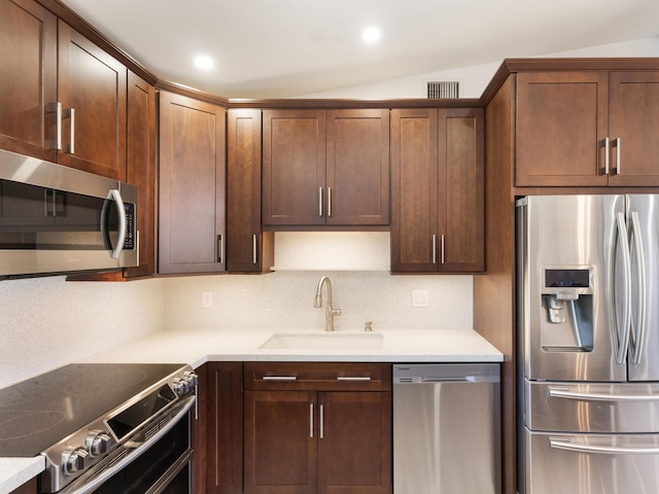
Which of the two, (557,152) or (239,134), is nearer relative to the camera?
(557,152)

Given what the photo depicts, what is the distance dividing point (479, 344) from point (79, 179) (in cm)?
209

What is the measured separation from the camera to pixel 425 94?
8.80 feet

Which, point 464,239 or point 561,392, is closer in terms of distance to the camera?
point 561,392

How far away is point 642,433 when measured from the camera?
71.2 inches

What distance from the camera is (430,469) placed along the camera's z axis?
2.05 m

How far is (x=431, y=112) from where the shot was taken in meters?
2.40

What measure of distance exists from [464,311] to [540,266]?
36.6 inches

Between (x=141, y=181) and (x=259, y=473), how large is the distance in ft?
5.36

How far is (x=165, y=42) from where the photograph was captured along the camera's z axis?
199 centimetres

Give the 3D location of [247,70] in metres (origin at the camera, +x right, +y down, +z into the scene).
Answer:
(-0.49, -1.05, 2.36)

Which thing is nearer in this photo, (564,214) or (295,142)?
(564,214)

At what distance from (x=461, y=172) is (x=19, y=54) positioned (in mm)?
2114

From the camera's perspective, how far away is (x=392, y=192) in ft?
7.88

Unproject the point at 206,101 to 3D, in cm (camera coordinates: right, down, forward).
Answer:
(-73, -86, 234)

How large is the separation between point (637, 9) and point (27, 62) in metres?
2.88

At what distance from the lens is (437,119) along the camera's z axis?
7.86 ft

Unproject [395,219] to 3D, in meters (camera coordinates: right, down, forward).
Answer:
(0.40, -0.17, 2.40)

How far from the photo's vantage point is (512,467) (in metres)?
1.94

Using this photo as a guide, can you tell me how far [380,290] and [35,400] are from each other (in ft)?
6.32

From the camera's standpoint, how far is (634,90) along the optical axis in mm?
1919
